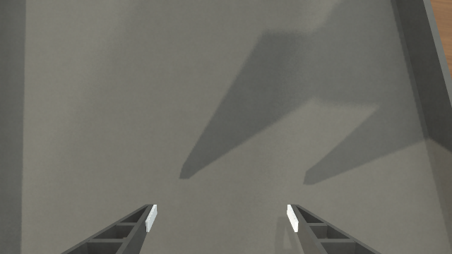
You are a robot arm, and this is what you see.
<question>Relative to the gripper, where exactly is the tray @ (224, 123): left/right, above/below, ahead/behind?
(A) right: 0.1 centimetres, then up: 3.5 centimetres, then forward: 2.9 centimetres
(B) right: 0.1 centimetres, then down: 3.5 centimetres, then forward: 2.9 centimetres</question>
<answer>A</answer>
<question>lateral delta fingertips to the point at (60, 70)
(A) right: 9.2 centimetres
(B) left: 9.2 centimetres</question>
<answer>B</answer>
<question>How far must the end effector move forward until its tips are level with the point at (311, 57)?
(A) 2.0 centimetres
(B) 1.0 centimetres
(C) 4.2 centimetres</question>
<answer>C</answer>
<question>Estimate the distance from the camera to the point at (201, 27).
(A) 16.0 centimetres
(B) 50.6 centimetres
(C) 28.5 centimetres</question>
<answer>A</answer>
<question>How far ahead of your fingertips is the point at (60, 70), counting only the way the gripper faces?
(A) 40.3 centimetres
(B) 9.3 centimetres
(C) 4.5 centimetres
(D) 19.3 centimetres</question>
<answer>C</answer>
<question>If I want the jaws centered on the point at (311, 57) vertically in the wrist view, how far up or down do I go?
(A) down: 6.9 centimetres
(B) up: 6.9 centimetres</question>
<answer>B</answer>
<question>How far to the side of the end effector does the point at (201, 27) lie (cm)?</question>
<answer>Left: 1.2 centimetres.</answer>
